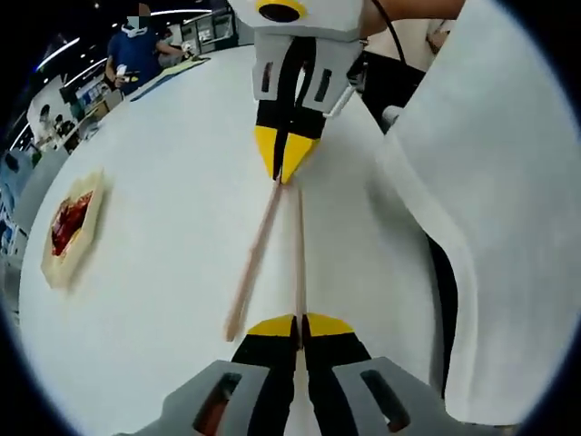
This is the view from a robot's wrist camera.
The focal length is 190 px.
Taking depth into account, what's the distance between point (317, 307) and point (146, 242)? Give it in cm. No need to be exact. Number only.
17
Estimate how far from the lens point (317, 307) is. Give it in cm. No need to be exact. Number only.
13
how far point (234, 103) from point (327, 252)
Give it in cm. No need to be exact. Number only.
32
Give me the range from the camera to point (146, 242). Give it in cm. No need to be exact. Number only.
15
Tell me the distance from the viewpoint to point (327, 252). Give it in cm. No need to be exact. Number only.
15
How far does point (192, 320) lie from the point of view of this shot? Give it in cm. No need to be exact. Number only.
12
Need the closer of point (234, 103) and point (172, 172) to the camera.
point (172, 172)
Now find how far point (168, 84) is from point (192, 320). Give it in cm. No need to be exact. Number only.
85
